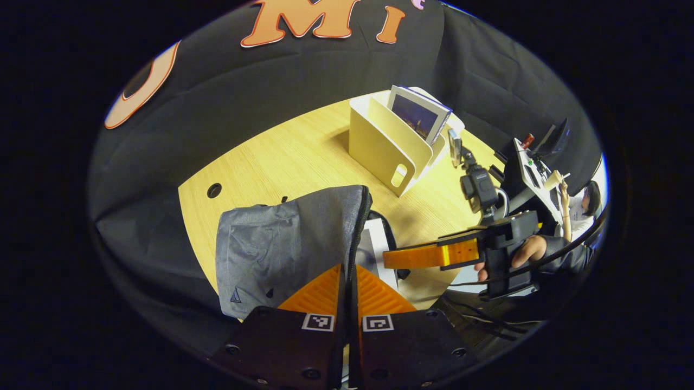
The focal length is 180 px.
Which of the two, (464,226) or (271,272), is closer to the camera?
(271,272)

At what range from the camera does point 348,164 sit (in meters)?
0.501

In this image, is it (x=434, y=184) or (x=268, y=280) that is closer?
(x=268, y=280)

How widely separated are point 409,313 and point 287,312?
0.061m

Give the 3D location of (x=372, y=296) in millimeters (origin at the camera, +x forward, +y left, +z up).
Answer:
(93, -17, -70)

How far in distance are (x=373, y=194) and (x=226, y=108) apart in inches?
20.50

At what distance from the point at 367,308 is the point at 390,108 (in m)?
0.504

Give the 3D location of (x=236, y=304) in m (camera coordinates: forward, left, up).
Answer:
(0.232, 0.218, -0.238)

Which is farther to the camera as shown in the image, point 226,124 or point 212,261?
point 226,124

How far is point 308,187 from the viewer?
0.450 m

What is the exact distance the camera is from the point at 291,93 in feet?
1.578

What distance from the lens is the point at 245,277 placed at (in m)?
0.271

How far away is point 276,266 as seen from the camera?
0.301 metres

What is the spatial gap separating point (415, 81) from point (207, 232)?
106.6 cm

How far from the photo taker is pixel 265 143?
52.7 centimetres

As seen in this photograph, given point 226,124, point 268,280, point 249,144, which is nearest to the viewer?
point 268,280

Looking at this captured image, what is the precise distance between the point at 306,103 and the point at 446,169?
23.40 inches

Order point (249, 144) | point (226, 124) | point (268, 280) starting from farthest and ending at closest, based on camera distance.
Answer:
point (249, 144)
point (226, 124)
point (268, 280)

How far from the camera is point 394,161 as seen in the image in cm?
38.2

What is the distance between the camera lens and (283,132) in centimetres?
56.1

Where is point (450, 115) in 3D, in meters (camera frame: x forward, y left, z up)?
(0.473, -0.380, 0.342)

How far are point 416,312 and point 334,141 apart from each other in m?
0.566

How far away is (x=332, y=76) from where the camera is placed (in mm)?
514
